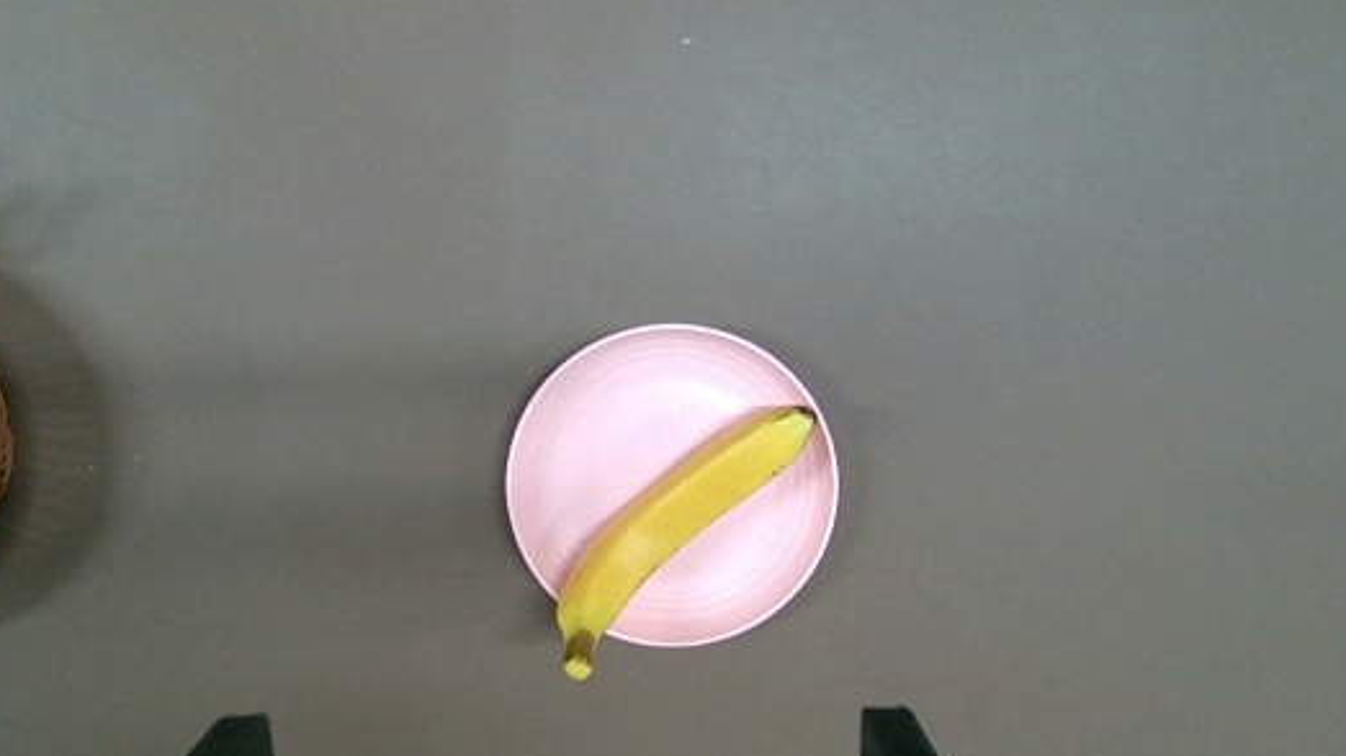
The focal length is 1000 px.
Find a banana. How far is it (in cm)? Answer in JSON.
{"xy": [763, 446], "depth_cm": 56.9}
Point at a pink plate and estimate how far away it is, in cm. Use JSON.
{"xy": [642, 394], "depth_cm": 59.9}
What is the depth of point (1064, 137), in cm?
57.6
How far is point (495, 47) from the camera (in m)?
0.581
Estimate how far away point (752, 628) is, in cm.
62.3
